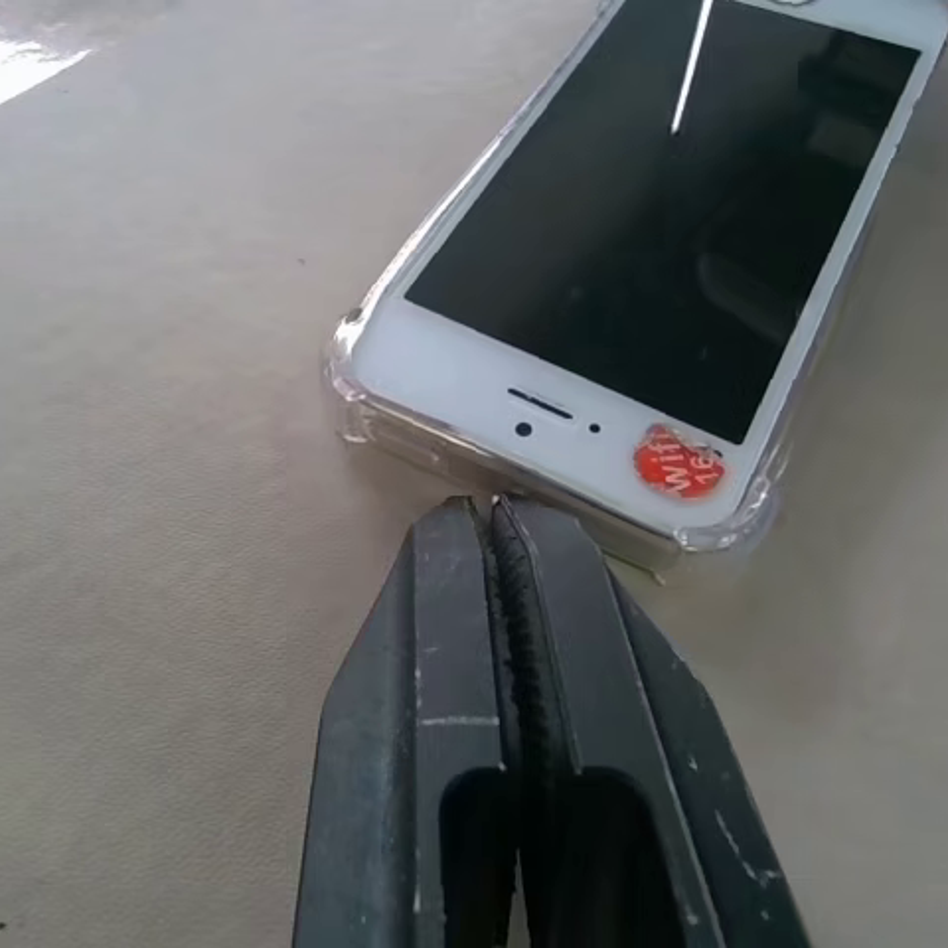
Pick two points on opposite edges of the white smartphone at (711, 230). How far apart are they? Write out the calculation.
True size: about 5.5 cm
Edge pixels: (499, 138), (838, 285)
Size in the image = sqrt((838 - 499)^2 + (285 - 138)^2) = 369 px
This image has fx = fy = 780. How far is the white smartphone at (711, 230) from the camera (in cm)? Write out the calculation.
Depth = focal length * true size / size in the image = 780 * 5.5 / 369 = 11.6 cm
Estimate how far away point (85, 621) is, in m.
0.10
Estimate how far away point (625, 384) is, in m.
0.10
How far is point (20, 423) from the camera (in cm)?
10.9
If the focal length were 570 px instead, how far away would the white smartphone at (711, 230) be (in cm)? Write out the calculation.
Depth = focal length * true size / size in the image = 570 * 5.5 / 369 = 8.5 cm
